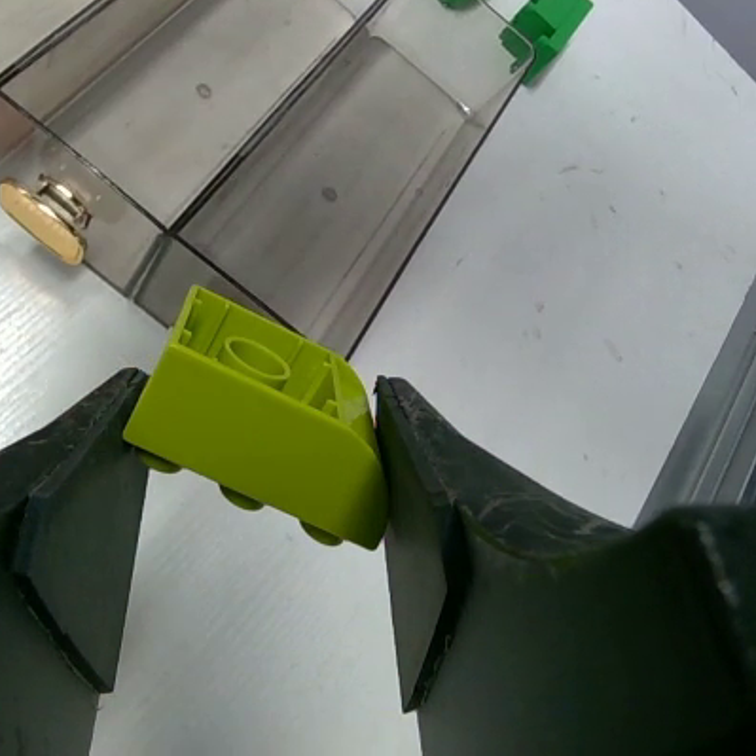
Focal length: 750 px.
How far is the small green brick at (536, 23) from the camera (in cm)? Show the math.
Actual size ≈ 3.5 cm
Edges: (522, 10), (564, 48)
Size in pixels = √((564 − 522)² + (48 − 10)²) = 57 px
Distance from the camera = focal length × actual size / size in pixels = 750 × 3.5 / 57 = 46.1 cm
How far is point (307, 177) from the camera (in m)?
0.371
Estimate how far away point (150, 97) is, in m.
0.351
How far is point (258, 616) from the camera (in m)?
0.288
